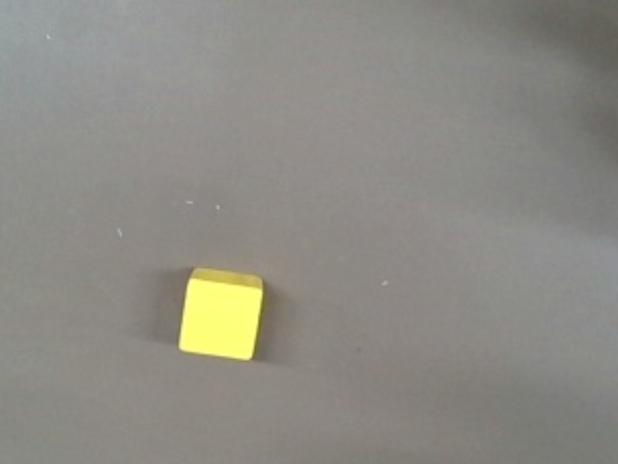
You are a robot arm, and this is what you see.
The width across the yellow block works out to 5.0cm.
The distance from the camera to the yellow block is 51.9cm.
